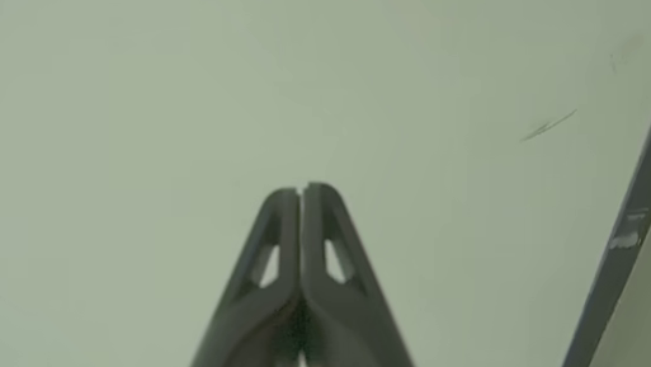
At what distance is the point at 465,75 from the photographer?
608 mm

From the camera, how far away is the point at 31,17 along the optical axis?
18.85 inches

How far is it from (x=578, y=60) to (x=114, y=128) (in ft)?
1.477

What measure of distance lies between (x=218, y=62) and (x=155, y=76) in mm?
56

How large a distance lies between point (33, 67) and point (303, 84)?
0.760 feet

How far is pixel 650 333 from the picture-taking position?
0.780 metres

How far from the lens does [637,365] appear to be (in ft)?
2.675

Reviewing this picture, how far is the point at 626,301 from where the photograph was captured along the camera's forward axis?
81.6 cm

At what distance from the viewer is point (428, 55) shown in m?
0.593

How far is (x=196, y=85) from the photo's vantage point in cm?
54.9

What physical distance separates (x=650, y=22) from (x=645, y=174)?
18.2 centimetres

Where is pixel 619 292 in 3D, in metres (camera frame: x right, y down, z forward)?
(0.363, 0.135, 0.817)

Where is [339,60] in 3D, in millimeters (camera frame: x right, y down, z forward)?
(12, -111, 573)

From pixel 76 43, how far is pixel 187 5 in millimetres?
95

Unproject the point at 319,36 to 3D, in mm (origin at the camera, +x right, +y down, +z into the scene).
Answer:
(-6, -129, 557)

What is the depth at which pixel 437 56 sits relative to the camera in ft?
1.953

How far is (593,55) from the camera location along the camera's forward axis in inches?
25.66
